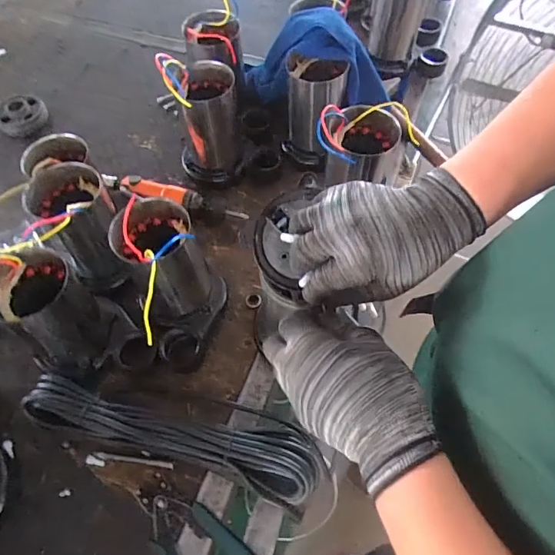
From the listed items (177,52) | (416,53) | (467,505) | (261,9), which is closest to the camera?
(467,505)

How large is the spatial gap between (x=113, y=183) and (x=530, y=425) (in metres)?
0.68

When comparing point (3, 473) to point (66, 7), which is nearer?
point (3, 473)

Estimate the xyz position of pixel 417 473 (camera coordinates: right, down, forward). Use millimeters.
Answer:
(89, 125, 284)

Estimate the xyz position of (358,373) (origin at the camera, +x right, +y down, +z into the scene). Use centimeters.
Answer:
(5.8, 6.9, 31.5)

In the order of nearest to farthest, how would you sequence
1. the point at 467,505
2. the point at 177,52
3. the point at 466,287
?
the point at 467,505 → the point at 466,287 → the point at 177,52

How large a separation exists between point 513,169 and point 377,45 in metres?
0.64

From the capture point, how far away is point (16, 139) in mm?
825

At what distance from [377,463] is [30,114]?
0.88 m

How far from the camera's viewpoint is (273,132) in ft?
2.70

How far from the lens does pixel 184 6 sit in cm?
110.6

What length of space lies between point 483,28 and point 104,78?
2.954ft

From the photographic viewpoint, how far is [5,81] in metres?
0.92

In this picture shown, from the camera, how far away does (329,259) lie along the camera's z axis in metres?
0.36

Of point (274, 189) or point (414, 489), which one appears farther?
point (274, 189)

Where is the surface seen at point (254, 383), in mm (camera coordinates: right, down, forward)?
(-31, 139, 578)

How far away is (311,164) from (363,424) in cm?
53.5

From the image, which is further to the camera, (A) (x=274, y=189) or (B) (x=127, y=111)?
(B) (x=127, y=111)

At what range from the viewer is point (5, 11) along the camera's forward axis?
1040 mm

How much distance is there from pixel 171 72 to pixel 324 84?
0.701 feet

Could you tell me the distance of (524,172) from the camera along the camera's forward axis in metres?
0.34

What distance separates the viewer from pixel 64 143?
0.66 m

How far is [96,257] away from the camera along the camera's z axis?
612 mm
